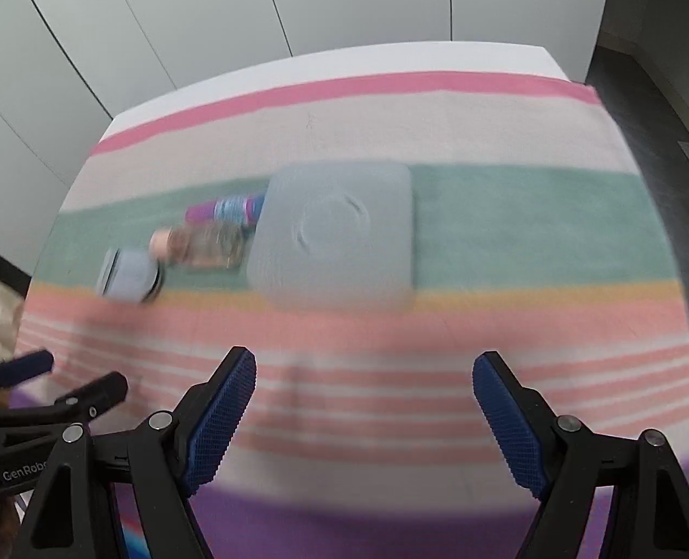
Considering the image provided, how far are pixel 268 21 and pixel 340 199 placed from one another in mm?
907

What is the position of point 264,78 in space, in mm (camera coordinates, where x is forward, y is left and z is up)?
(280, 81, 195)

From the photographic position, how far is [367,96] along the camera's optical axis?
0.772 ft

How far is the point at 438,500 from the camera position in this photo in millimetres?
121

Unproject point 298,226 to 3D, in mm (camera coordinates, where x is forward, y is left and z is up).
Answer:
(169, 23, 27)

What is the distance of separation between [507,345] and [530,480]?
88 millimetres

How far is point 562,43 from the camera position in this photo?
0.61m

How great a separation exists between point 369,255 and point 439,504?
0.392 ft

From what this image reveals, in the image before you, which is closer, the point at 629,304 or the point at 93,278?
the point at 629,304

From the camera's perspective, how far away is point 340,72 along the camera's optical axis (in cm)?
25.9

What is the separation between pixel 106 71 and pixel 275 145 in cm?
126.2

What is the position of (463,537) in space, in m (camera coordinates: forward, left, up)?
(0.110, -0.051, -0.117)

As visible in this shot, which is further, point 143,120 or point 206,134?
point 143,120

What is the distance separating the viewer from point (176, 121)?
282 millimetres

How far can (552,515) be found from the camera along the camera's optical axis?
44 mm

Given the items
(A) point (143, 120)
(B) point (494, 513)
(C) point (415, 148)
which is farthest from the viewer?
(A) point (143, 120)

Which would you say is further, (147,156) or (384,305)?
(147,156)

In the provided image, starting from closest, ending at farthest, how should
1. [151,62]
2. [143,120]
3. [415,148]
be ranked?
[415,148] < [143,120] < [151,62]

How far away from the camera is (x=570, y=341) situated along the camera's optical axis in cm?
13.5

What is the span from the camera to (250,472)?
0.14 meters

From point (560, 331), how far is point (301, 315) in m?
0.13

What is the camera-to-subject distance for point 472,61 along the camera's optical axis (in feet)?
0.78

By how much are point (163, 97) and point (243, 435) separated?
38.1 cm
